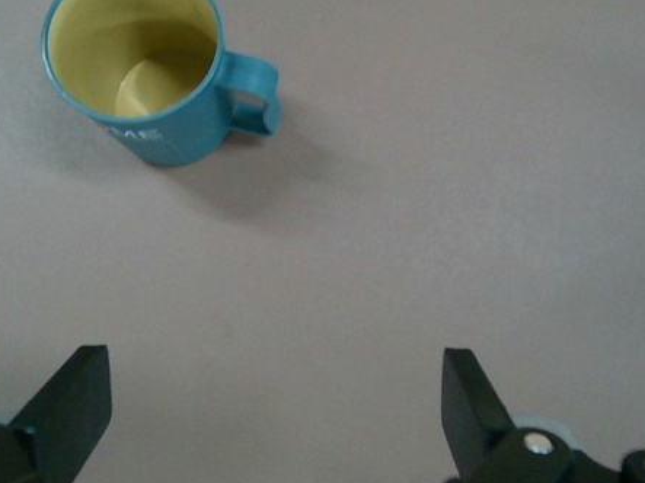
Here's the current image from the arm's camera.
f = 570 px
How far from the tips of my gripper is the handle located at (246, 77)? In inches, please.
About 5.9 inches straight-line.
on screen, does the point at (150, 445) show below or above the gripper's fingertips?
In the shot, the point at (150, 445) is below the gripper's fingertips.
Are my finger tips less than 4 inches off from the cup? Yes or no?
No.
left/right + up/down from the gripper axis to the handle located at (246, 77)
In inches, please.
Move 0.8 inches left and 3.8 inches up.
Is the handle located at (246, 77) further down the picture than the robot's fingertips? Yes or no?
No.
